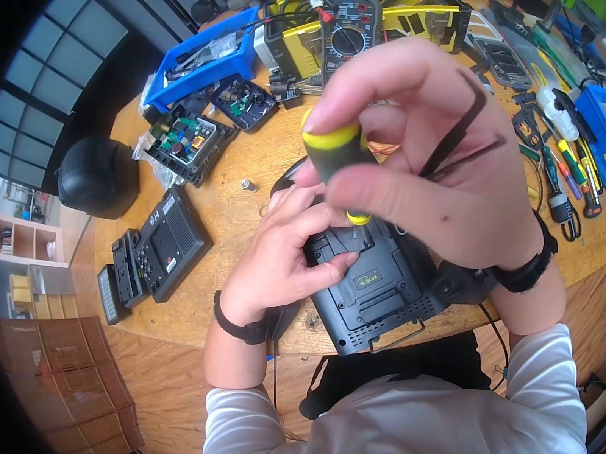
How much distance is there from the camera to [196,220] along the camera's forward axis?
0.380 meters

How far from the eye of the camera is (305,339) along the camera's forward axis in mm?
317

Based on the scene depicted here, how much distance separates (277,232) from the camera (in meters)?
0.201

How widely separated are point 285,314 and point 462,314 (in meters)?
0.245

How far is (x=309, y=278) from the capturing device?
7.89 inches

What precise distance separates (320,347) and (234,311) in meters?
0.152

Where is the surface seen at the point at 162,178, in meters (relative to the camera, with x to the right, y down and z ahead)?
(-0.296, -0.099, 0.416)

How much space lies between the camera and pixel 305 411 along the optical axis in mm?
400

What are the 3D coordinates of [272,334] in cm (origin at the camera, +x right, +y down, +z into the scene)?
(-4.5, 14.6, 29.5)

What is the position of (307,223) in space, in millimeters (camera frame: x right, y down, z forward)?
(4, -3, 200)

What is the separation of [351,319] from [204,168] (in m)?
0.335

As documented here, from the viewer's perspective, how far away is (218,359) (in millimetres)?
261

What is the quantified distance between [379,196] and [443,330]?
11.22 inches

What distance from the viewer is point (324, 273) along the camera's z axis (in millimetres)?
200

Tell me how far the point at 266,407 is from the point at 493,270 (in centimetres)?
32.9

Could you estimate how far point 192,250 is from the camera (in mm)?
356

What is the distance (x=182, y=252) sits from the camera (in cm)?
36.3
